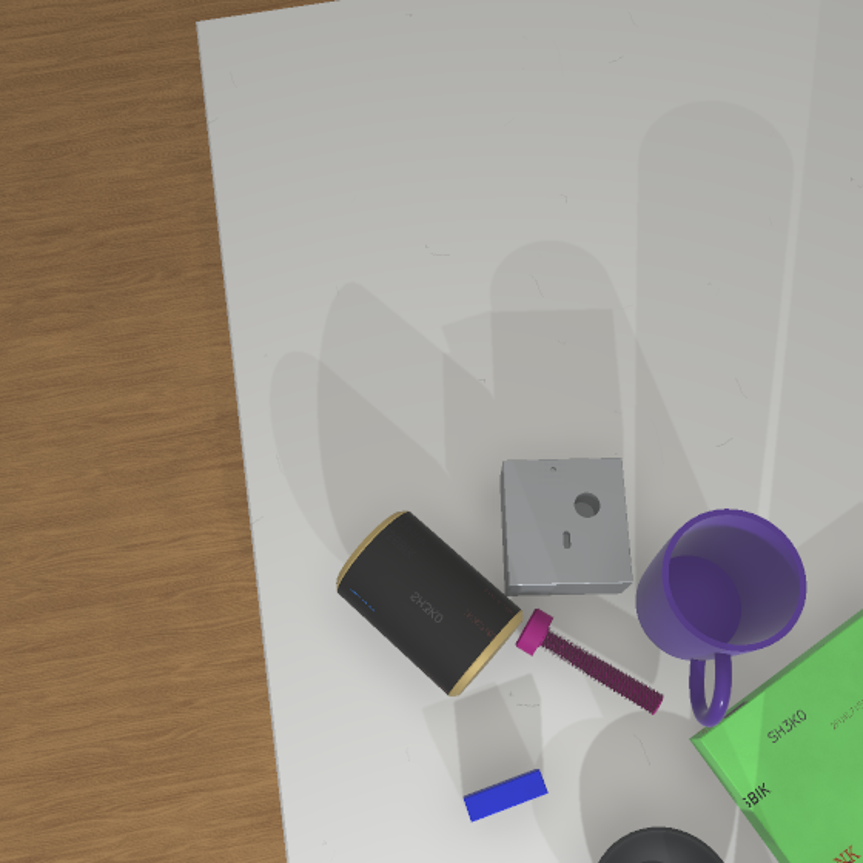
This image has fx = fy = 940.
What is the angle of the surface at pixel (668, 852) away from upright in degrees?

approx. 46 degrees

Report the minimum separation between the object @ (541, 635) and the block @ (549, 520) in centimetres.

approx. 1.1 cm

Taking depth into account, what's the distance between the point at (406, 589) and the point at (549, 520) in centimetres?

approx. 11.2 cm

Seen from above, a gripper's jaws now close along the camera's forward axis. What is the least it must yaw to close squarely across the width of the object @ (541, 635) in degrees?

approx. 31 degrees

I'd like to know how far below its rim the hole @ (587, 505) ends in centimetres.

approx. 2.8 cm

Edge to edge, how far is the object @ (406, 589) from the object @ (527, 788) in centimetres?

approx. 6.0 cm

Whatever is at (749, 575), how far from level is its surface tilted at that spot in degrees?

approx. 87 degrees

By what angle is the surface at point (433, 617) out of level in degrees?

approx. 14 degrees

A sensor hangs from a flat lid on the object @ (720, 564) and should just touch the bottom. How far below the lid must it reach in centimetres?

approx. 10.7 cm

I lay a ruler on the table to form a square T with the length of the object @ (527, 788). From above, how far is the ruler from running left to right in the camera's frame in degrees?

approx. 74 degrees

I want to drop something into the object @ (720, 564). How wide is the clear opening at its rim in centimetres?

approx. 7.8 cm

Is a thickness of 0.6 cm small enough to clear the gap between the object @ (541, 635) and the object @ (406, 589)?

no

